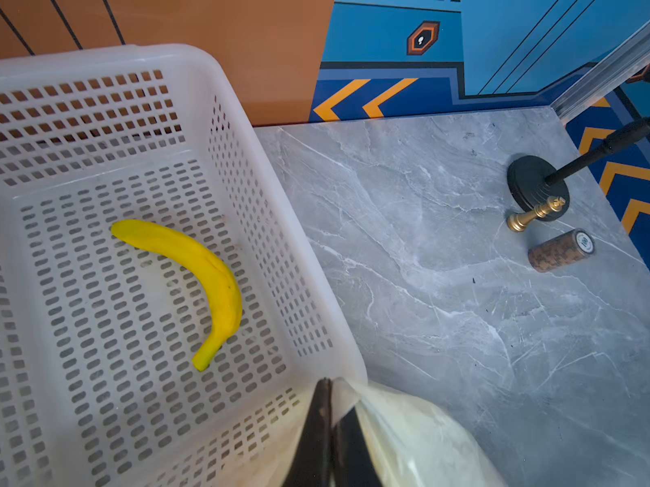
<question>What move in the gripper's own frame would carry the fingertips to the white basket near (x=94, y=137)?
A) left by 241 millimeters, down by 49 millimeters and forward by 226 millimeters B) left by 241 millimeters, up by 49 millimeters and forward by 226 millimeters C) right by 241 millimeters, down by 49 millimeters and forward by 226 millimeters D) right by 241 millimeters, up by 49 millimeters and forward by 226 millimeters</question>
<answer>B</answer>
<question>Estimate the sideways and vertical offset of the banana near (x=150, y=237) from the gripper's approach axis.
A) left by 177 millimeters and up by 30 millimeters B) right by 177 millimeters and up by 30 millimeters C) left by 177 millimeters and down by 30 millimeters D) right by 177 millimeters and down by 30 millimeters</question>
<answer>C</answer>
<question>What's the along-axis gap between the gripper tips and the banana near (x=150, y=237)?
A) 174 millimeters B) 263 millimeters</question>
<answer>A</answer>
